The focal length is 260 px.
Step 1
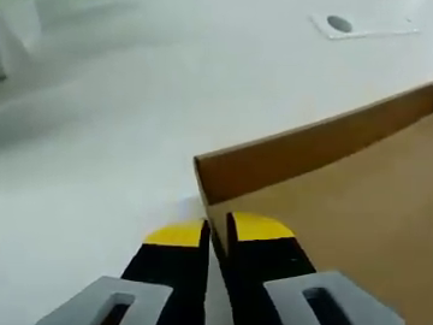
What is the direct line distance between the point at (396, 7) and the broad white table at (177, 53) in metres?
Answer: Approx. 0.480 metres.
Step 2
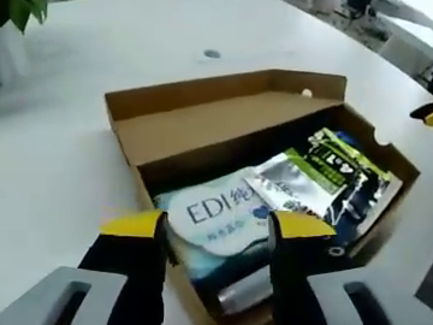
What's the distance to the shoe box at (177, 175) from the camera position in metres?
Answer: Approx. 0.238 metres.
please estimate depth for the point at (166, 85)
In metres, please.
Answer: Approx. 0.344 metres.
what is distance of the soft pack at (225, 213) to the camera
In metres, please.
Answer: Approx. 0.222 metres.
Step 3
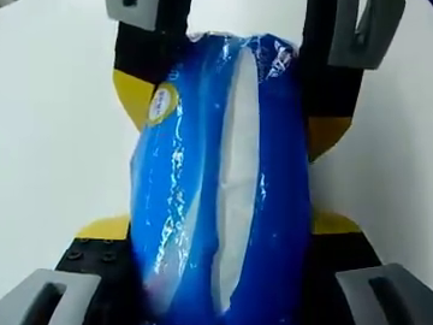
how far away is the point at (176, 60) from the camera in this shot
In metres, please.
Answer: Approx. 0.096 metres.
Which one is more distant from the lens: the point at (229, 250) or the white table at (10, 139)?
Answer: The white table at (10, 139).
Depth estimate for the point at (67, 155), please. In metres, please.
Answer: Approx. 0.190 metres.
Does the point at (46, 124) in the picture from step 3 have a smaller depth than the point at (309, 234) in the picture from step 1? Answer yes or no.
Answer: No.
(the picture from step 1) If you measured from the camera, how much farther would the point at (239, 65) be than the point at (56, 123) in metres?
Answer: Approx. 0.043 metres.
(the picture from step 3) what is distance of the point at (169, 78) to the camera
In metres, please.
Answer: Approx. 0.096 metres.
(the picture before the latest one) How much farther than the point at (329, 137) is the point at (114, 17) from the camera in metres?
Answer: Approx. 0.321 metres.
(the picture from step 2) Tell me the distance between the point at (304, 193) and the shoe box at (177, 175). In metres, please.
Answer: Approx. 0.125 metres.
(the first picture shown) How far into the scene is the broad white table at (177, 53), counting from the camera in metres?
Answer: Approx. 0.259 metres.
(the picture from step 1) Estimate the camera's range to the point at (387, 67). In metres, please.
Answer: Approx. 0.276 metres.
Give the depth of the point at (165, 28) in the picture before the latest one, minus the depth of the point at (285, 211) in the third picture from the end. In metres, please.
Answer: 0.441 metres.
